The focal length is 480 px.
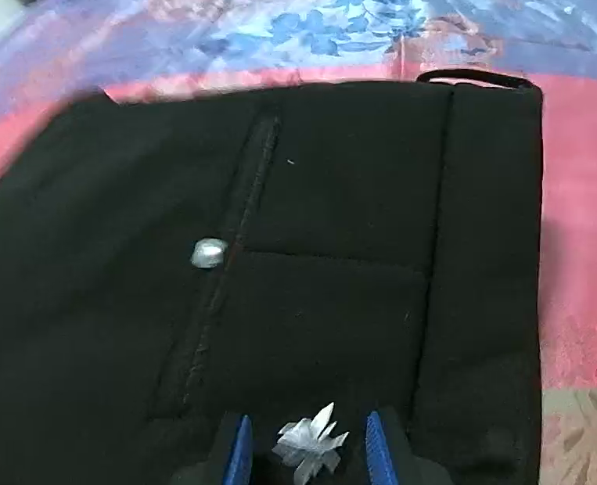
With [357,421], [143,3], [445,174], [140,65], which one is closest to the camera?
[357,421]

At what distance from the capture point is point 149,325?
16.7cm

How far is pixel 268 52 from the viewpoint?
15.56 inches

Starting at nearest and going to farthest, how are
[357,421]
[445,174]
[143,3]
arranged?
[357,421]
[445,174]
[143,3]

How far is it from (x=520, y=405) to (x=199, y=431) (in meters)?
0.096

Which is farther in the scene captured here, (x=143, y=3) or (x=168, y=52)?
(x=143, y=3)

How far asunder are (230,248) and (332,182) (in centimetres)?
4.6

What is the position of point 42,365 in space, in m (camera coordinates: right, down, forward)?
(-0.103, 0.046, 0.169)

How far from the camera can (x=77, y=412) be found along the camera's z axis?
6.02 inches

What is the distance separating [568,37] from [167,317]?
0.402 metres

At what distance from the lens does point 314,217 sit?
0.176 m

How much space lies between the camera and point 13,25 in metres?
0.832

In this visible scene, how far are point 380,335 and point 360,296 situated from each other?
15 millimetres

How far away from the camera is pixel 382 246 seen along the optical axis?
16.2 cm

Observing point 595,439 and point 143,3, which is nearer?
point 595,439

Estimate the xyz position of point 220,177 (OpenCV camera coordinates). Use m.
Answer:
(-0.033, -0.028, 0.200)

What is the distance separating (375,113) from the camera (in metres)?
0.205

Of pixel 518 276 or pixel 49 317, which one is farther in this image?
pixel 49 317

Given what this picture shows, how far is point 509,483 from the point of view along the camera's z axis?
0.360 ft

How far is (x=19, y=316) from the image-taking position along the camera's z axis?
0.619 feet

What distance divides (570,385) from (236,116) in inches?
7.23

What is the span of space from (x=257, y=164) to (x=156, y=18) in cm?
45.5

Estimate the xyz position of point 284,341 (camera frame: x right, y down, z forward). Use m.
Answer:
(-0.004, 0.031, 0.150)
